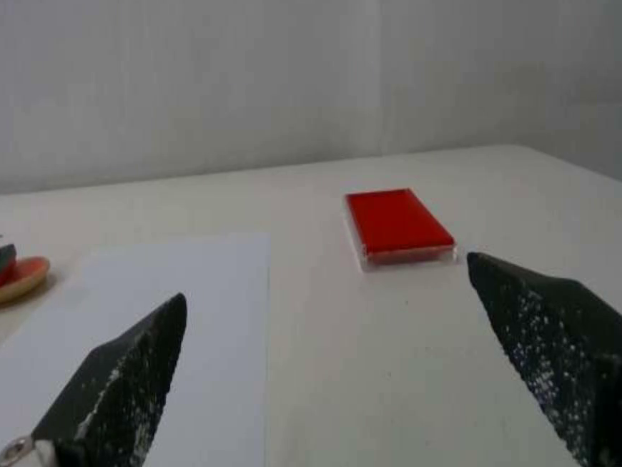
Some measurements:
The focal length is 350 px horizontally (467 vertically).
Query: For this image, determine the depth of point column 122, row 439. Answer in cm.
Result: 7.9 cm
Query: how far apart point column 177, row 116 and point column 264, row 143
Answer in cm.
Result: 16.6 cm
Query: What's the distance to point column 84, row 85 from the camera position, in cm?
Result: 61.8 cm
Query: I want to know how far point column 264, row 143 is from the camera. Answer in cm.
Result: 66.5 cm
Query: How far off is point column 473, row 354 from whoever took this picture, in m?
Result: 0.238 m
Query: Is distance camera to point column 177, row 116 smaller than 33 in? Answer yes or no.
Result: yes
